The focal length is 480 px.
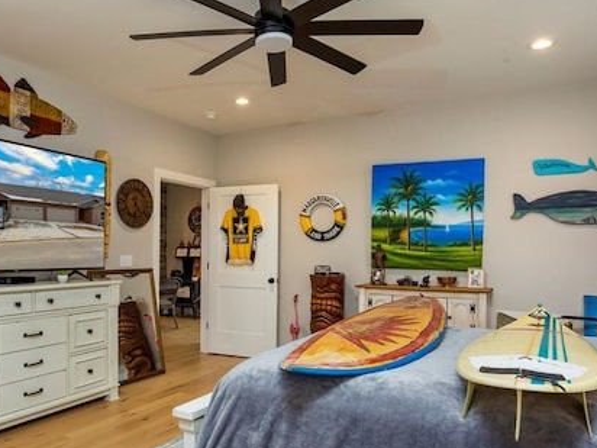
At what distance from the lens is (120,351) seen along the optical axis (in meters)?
4.17

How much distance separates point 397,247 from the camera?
4834 mm

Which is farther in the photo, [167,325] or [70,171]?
[167,325]

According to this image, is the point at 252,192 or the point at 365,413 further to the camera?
the point at 252,192

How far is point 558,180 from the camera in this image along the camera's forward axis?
14.2ft

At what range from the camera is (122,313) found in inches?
169

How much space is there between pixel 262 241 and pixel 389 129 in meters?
1.76

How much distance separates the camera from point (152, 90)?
4.20m

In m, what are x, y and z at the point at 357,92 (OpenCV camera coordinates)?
(0.50, -1.16, 4.40)

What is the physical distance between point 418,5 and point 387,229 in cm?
239

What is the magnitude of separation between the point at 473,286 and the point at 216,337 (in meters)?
2.84

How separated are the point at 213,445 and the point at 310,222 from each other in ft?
12.5

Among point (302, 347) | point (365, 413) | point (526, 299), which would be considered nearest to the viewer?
point (365, 413)

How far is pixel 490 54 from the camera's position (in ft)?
11.9

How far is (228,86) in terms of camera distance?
4.15m

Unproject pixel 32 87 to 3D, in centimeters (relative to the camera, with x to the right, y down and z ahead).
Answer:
(-206, -105, 364)

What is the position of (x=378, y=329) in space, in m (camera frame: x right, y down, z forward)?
(0.32, 0.44, 1.98)

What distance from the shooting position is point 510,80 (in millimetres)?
4205

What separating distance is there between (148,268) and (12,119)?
5.98 feet

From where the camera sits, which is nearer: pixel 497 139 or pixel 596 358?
pixel 596 358

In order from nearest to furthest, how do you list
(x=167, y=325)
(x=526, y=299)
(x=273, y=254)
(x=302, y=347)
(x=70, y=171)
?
(x=302, y=347)
(x=70, y=171)
(x=526, y=299)
(x=273, y=254)
(x=167, y=325)

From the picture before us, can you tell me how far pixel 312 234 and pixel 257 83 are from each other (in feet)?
5.95

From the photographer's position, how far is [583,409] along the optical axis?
134 cm
